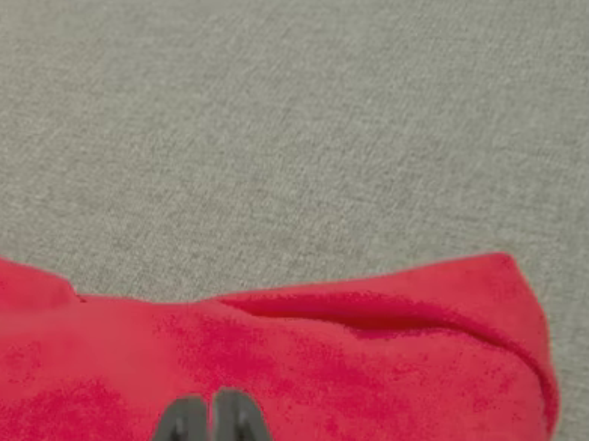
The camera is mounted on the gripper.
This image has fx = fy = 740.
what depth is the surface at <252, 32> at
29.5cm
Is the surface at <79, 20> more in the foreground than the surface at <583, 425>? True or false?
false
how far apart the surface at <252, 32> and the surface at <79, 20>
8.5cm
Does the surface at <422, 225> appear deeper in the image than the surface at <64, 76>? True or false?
false
